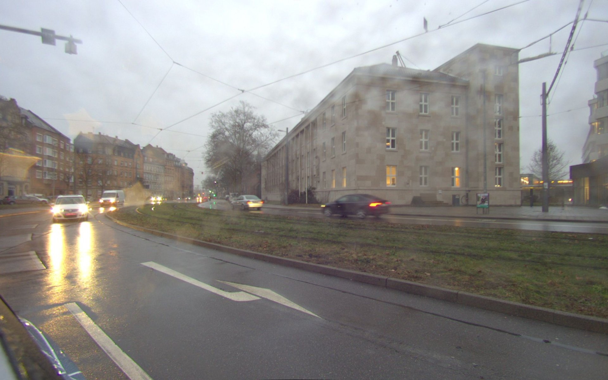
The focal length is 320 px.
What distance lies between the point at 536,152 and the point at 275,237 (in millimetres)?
79767

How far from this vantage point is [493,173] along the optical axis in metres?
30.8

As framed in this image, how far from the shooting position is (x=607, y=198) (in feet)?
122

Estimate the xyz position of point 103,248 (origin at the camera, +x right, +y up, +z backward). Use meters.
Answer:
(-5.49, -1.63, -8.87)

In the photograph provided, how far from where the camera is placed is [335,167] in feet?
112

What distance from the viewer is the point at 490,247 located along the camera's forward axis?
8070 mm

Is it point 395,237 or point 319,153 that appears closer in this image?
point 395,237

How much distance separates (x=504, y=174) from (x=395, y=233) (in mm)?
26334

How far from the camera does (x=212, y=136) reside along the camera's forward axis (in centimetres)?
5058

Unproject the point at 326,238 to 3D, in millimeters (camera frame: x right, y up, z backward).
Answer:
(856, -1525, -10007)

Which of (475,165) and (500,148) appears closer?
(475,165)

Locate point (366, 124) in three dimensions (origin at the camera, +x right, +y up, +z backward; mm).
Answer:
(6256, 5789, -29415)

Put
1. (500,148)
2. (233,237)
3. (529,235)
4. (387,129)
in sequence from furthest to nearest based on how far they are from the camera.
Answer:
(500,148), (387,129), (529,235), (233,237)

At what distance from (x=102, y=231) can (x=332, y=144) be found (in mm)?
26106

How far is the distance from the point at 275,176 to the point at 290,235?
215 ft

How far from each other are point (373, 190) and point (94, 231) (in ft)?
73.3

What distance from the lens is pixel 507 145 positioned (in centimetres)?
3132

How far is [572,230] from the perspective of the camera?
10768 millimetres

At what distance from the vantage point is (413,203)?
30312mm

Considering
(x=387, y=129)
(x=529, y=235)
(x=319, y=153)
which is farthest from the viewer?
(x=319, y=153)

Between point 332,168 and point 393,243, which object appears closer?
point 393,243

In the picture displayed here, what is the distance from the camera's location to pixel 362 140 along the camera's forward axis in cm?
2929

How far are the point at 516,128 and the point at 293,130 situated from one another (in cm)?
3159
